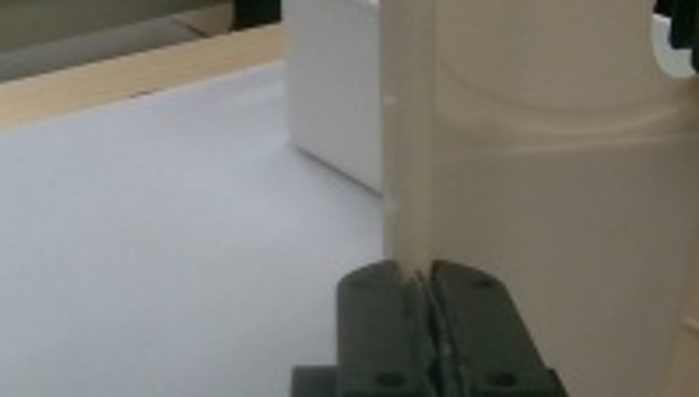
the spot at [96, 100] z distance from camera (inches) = 19
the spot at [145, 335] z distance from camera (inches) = 11
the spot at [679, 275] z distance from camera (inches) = 7
